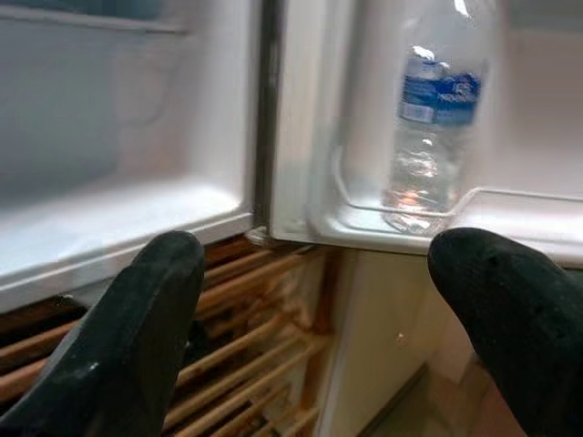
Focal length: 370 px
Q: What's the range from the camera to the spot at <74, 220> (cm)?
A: 37.1 cm
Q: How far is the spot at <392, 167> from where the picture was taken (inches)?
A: 11.3 in
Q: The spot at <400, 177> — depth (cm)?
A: 28.1 cm
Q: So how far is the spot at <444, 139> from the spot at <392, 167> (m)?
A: 0.045 m
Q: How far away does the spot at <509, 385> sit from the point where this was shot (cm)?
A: 7.4 cm
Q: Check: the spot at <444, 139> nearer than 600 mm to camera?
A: yes
